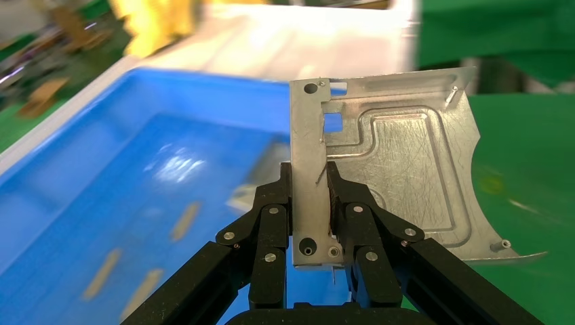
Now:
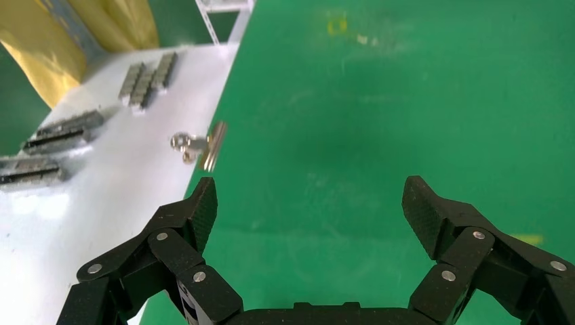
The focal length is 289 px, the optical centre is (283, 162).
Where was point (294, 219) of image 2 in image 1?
out of view
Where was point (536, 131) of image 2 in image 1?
out of view
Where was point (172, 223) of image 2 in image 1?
on the gripper
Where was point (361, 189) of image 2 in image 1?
out of view
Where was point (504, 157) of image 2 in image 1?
out of view
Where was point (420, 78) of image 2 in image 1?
out of view
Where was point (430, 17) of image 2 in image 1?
out of view
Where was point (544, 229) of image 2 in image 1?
out of view
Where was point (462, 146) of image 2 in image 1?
out of view
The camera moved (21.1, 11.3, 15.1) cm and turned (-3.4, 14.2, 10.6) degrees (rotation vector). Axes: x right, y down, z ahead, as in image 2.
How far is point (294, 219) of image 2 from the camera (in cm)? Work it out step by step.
Match in image 1: out of view, so can't triangulate
Depth by eye ≈ 32.0 cm
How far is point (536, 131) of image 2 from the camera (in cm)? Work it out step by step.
Match in image 1: out of view, so can't triangulate
Depth by eye ≈ 34.1 cm
